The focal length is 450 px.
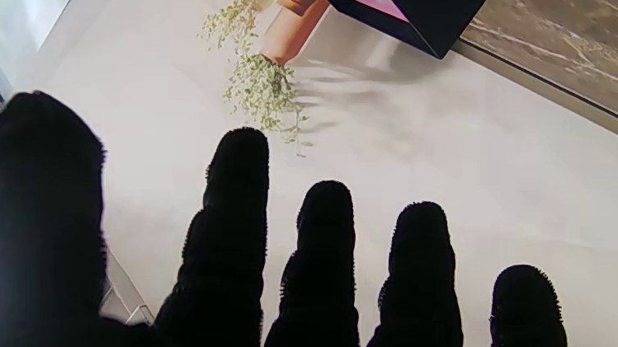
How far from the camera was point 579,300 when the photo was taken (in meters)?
0.514

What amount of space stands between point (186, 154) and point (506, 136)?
0.531m

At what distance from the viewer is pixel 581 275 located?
519mm

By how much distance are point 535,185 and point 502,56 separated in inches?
6.36

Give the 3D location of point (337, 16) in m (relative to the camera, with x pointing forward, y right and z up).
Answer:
(0.707, 0.045, 0.249)

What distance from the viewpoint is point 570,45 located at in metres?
0.374

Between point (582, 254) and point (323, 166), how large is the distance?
344 mm

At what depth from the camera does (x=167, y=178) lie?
0.830 meters

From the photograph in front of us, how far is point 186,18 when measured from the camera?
88.9 centimetres

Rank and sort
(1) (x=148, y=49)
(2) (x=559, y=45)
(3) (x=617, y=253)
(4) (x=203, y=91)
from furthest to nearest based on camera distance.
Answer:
(1) (x=148, y=49) > (4) (x=203, y=91) > (3) (x=617, y=253) > (2) (x=559, y=45)

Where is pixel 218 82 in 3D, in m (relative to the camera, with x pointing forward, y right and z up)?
(0.810, -0.167, 0.167)

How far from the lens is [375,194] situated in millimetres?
645

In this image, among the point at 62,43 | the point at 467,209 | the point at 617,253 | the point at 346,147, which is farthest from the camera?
the point at 62,43

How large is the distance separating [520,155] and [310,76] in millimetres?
325

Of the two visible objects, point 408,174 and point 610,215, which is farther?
point 408,174

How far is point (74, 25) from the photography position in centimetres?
111.1

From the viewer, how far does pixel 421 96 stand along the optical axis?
635 mm

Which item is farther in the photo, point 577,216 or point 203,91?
point 203,91

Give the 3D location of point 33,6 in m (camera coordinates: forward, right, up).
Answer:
(1.877, -1.222, 0.741)

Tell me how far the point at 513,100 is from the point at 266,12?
1.413 ft

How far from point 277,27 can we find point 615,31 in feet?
1.764

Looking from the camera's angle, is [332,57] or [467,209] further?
[332,57]

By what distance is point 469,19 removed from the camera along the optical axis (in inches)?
13.16
